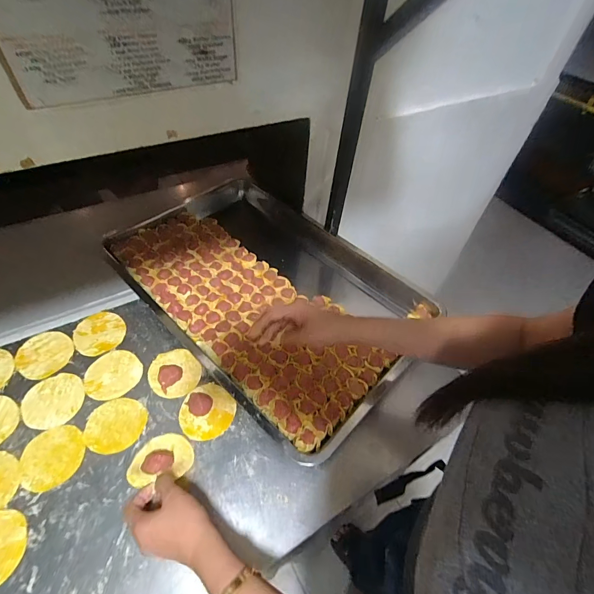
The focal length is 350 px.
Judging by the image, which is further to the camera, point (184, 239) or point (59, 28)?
point (184, 239)

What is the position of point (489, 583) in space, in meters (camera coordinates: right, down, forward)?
(0.093, 0.138, 0.167)

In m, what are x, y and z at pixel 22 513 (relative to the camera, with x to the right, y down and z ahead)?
(-0.341, 0.269, 0.431)

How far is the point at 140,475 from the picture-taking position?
1.473 feet

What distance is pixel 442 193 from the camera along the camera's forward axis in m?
1.140

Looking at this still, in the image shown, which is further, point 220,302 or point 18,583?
point 220,302

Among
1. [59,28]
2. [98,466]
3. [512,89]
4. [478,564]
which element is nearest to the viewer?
[478,564]

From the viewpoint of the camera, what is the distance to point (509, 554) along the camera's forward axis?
0.170m

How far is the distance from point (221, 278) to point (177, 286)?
0.082 metres

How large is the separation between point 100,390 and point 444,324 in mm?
513

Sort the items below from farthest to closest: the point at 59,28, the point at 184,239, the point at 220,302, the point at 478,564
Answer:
1. the point at 184,239
2. the point at 220,302
3. the point at 59,28
4. the point at 478,564

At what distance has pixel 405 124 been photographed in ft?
2.606

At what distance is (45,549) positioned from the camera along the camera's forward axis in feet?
1.349

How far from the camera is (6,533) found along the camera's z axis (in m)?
0.416

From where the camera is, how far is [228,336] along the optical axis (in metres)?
0.578

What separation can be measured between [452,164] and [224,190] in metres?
0.679

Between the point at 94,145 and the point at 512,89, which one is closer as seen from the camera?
the point at 94,145

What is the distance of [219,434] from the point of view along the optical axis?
508 millimetres

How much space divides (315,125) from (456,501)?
0.622m

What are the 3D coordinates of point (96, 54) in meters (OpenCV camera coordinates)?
(-0.240, -0.290, 0.411)

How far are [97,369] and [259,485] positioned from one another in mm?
316

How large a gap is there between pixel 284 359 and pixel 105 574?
13.22 inches

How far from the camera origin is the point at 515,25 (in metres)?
0.730
